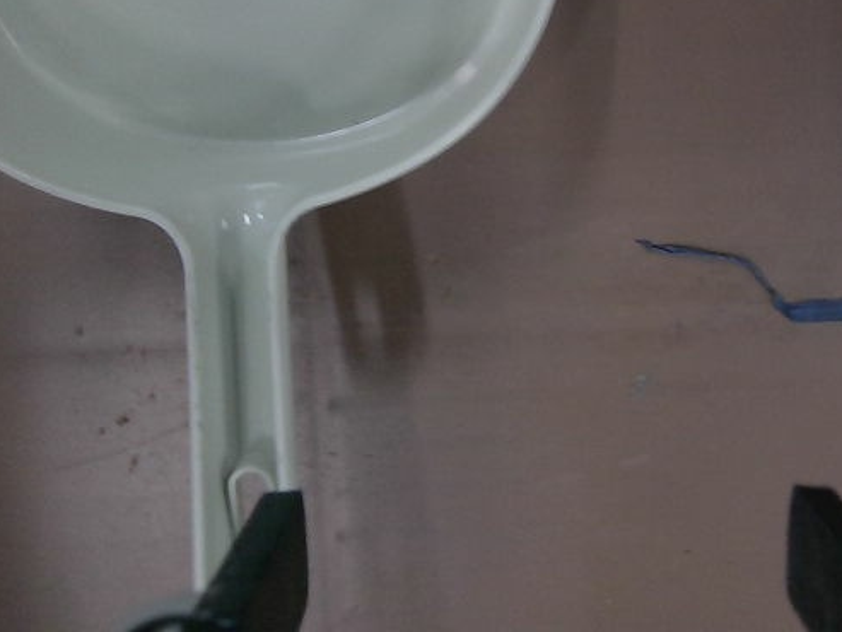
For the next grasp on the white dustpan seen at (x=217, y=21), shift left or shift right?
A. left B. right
A
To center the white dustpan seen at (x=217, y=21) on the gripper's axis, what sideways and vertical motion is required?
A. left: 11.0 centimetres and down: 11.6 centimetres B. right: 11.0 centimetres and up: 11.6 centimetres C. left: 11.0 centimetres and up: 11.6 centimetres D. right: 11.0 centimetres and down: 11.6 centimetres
C
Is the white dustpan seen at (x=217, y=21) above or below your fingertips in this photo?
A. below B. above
B
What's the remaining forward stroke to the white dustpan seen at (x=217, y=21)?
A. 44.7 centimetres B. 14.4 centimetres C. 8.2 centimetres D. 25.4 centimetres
B
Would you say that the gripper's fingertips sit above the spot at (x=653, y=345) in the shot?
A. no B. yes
A
